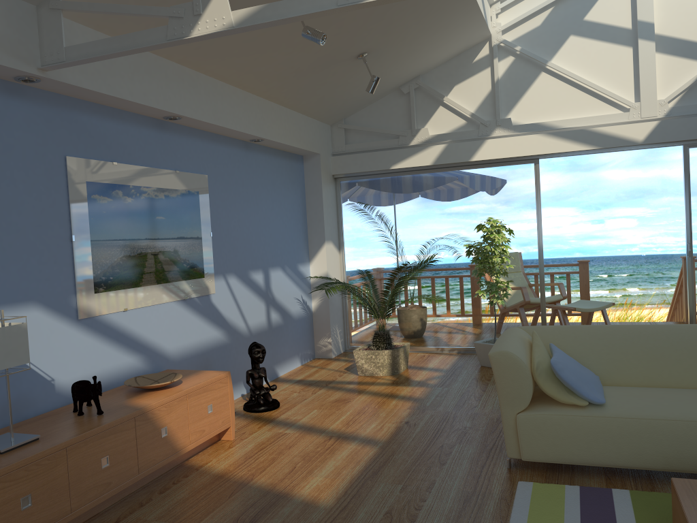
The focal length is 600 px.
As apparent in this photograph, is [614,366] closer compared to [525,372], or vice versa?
[525,372]

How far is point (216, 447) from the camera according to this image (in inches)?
152

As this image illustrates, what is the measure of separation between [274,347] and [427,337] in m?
1.78

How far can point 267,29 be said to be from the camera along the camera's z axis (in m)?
4.20

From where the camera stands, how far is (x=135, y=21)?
350cm

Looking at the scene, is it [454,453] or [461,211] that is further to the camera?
[461,211]

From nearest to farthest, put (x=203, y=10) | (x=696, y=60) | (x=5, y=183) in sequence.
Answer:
(x=203, y=10)
(x=5, y=183)
(x=696, y=60)

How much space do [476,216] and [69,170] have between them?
4098 mm

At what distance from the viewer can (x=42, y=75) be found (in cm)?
307

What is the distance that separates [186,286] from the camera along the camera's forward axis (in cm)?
446

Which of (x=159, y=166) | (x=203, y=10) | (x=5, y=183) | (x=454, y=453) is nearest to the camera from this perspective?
(x=203, y=10)

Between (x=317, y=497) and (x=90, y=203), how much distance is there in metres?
2.14

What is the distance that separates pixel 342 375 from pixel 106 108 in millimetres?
3144

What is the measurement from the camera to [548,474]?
3.14 m

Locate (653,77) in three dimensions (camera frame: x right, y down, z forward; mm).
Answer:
(2831, -1707, 5597)

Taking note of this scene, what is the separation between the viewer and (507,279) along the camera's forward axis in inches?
246

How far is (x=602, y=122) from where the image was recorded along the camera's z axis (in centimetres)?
578

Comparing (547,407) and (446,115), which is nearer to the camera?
(547,407)

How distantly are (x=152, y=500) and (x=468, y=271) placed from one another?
4141 millimetres

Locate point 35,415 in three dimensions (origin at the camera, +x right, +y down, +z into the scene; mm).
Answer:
(-1651, 810, 3187)

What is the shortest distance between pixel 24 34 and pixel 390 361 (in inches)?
151

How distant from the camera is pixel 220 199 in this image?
16.2 ft

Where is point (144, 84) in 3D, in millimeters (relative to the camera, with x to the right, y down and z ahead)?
(-1286, -1115, 3809)
